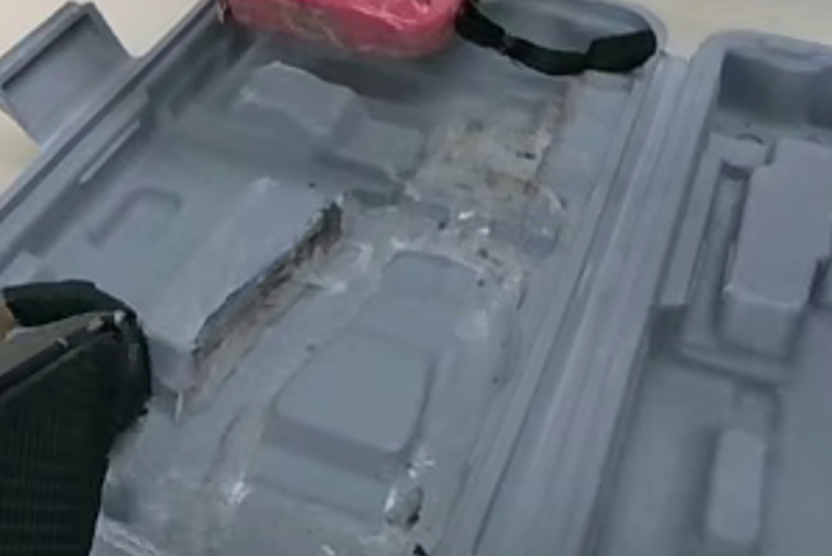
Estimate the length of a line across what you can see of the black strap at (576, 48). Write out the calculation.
Actual span ~ 5.0 cm
Opposite edges: (460, 33), (651, 58)
Apparent span = sqrt((651 - 460)**2 + (58 - 33)**2) = 193 px
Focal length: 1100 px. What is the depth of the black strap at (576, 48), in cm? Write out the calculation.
Distance from the camera = focal length * actual span / apparent span = 1100 * 5.0 / 193 = 28.5 cm
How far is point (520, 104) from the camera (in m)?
0.29
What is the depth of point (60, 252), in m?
0.24
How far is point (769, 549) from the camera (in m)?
0.19
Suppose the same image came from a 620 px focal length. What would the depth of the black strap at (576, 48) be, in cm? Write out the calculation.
Distance from the camera = focal length * actual span / apparent span = 620 * 5.0 / 193 = 16.1 cm
